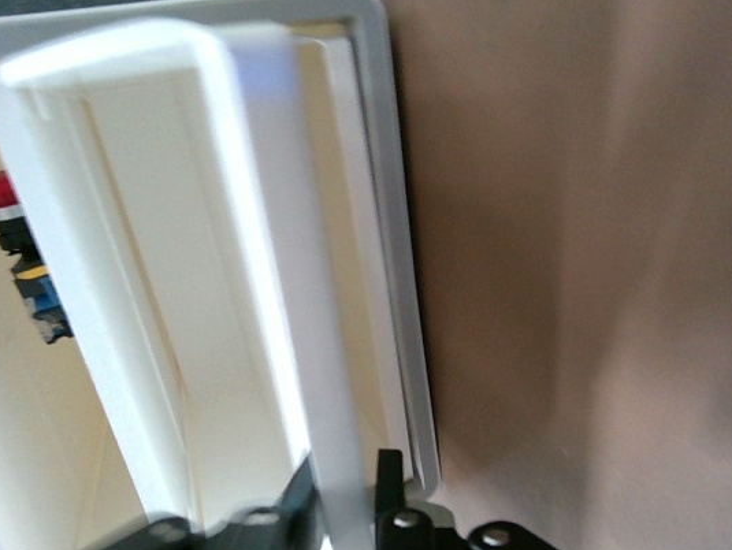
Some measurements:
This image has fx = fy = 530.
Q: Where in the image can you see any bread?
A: no bread in view
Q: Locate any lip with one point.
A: (331,430)
